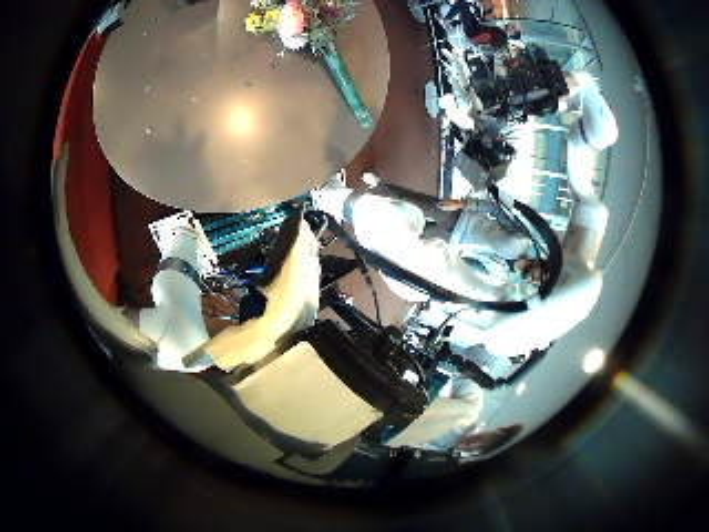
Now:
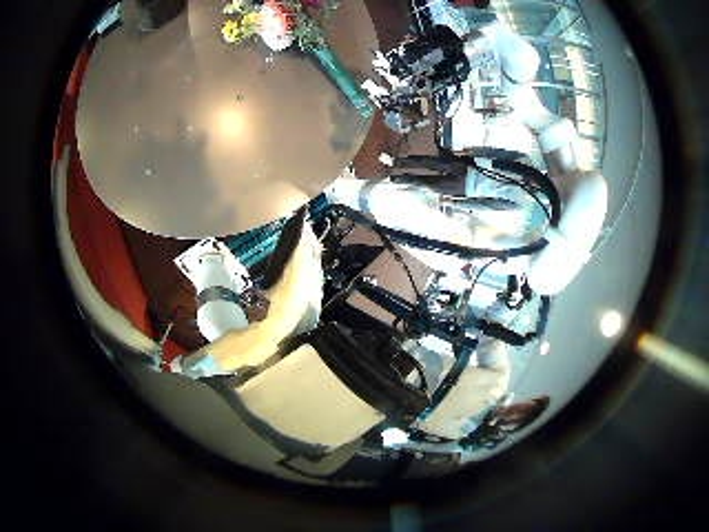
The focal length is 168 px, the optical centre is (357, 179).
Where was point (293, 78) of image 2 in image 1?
[301, 78]
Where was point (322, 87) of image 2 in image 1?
[326, 91]
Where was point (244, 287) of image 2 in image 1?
[210, 272]
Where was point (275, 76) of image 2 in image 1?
[285, 72]
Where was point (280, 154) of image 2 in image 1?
[273, 145]
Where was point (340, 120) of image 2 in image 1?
[338, 127]
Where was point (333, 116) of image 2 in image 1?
[332, 121]
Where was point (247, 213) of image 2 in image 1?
[228, 196]
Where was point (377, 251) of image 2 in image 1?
[355, 265]
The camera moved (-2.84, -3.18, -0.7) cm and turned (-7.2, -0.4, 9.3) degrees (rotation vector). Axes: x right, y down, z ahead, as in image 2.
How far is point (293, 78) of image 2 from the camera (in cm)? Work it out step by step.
Same point in image 1: (301, 78)
Lens distortion: too large to triangulate
Depth ~ 33.6 cm
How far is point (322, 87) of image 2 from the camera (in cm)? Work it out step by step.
Same point in image 1: (326, 91)
Lens distortion: too large to triangulate
Depth ~ 39.1 cm
